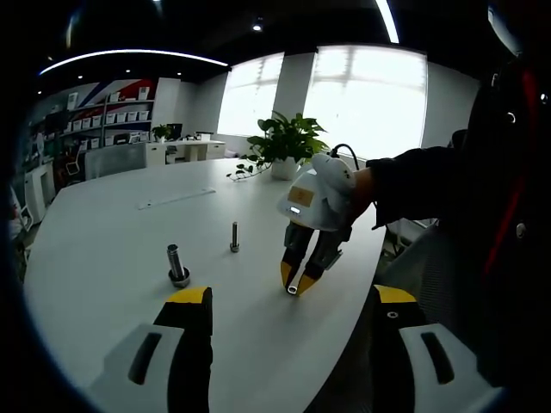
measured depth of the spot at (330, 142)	2.41 m
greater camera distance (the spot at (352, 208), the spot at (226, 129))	The spot at (226, 129)
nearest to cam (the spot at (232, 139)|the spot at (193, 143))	The spot at (193, 143)
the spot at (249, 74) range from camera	2.96 m
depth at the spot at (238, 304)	0.22 m
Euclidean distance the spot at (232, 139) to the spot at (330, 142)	2.12 m
